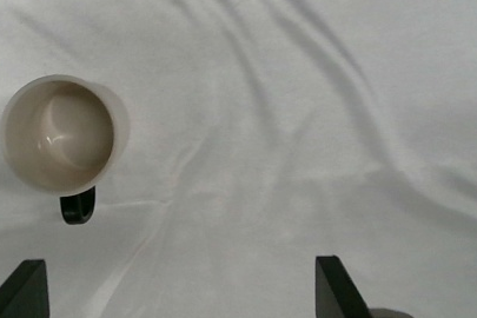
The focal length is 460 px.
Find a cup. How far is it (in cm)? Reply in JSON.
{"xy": [65, 125], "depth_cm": 44.0}
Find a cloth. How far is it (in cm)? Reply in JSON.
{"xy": [324, 19], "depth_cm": 44.3}
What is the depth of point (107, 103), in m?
0.425
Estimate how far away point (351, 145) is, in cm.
44.5
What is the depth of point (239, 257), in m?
0.444
